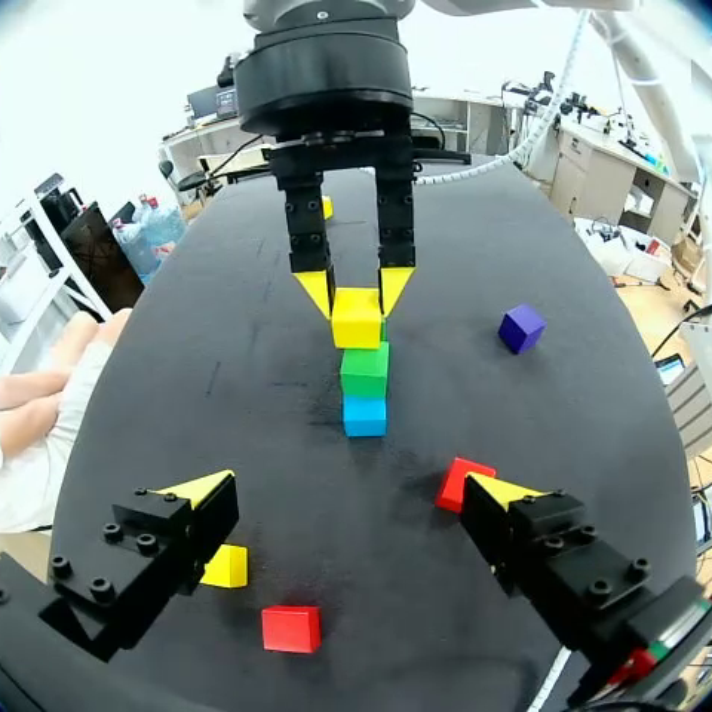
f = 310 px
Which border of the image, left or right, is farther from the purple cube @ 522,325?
left
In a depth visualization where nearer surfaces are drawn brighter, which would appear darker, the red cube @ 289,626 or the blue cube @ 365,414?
the blue cube
